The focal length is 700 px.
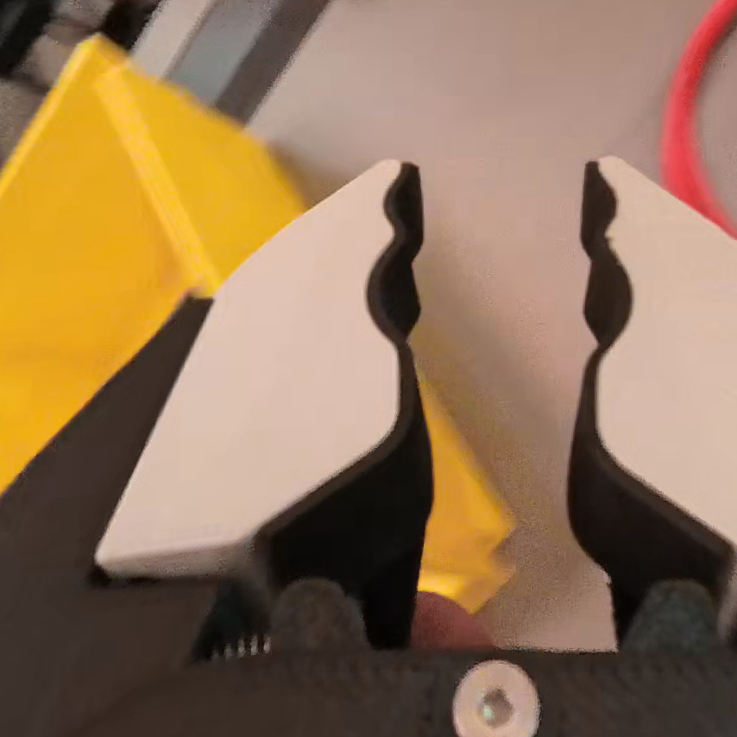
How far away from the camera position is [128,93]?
0.31 metres

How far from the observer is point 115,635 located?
6.8cm

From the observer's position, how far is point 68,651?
6.7cm

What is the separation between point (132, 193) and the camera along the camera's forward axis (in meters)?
0.40

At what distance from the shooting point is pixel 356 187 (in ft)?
0.37

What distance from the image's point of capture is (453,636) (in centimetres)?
17.1
